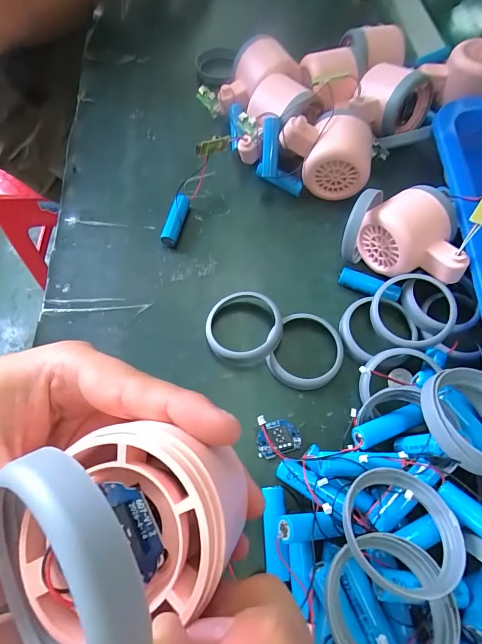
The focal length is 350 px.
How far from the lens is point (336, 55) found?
35.7 cm

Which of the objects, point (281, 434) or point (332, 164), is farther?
point (332, 164)

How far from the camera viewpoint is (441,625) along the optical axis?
0.166 meters

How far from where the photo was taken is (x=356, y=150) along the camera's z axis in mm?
296

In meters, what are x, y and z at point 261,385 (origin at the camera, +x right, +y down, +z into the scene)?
(0.015, 0.047, 0.261)

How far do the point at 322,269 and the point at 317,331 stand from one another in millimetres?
58

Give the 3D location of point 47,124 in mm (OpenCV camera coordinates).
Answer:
(-290, -296, 533)

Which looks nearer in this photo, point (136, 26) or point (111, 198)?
point (111, 198)

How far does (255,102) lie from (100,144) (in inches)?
6.39

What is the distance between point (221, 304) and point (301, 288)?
0.070 m

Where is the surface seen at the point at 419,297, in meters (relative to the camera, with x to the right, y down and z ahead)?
(0.145, -0.020, 0.289)

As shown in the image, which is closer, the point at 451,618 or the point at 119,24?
the point at 451,618

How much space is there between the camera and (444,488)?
7.86 inches

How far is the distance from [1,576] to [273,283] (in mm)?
244

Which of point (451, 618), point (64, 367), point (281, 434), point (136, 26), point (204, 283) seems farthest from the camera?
point (136, 26)

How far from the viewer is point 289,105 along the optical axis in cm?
31.6

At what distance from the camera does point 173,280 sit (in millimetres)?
298

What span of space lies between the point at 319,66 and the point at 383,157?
116mm

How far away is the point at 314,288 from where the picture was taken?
0.982ft

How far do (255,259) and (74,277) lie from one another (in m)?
0.154

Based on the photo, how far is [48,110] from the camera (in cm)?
51.3

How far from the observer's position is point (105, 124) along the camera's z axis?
377mm

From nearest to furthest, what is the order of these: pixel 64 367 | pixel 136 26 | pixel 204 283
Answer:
pixel 64 367, pixel 204 283, pixel 136 26
